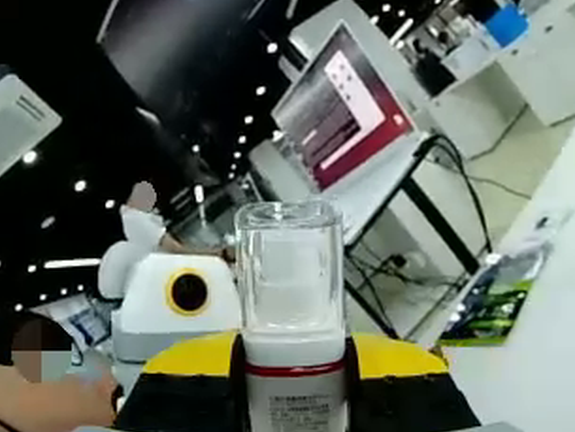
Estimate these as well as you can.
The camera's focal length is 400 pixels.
Question: Give an estimate of the distance between the spot at [496, 204] and the bottle at [293, 368]. Measure in feet. A rough figure will do. Just the number.
Answer: 9

Question: How much distance lies between the spot at [427, 29] and the spot at [515, 144], point to point in feet? A rough figure will do. Just the number.
Answer: 9

Question: between the bottle at [293, 368] and the spot at [427, 29] which is further from camera
Answer: spot at [427, 29]

Question: Need the closer of the spot at [515, 144] and the spot at [496, 204] to the camera.
Answer: spot at [496, 204]

Question: Tell me the distance from the camera to the spot at [351, 114]. Measure in feet. A rough figure will do. Just the number.
Answer: 2

Question: What's the distance to the spot at [345, 82] from the camera position in feet? A rough figure will do. Just the number.
Answer: 2

Question: What's the range from the camera to the spot at [368, 2] in feet? A rough figure will do. Just the number.
Answer: 16

Question: distance from camera to the spot at [415, 19] in feet? A rough figure will do. Just the number.
Answer: 16

